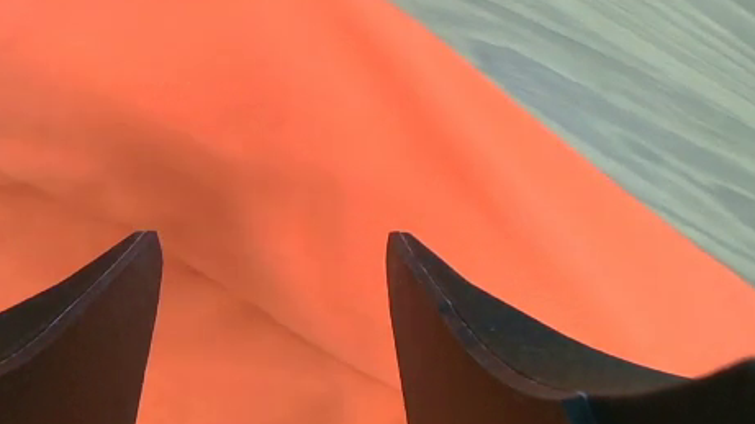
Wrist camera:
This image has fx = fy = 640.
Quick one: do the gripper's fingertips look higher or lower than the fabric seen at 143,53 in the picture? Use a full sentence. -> In the picture, the gripper's fingertips appear lower than the fabric seen at 143,53.
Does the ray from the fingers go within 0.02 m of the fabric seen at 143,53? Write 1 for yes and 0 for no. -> 0
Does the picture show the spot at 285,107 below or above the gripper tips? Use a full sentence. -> In the picture, the spot at 285,107 is above the gripper tips.
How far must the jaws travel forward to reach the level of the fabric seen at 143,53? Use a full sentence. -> The gripper's remaining advance to be level with the fabric seen at 143,53 is 76 mm.
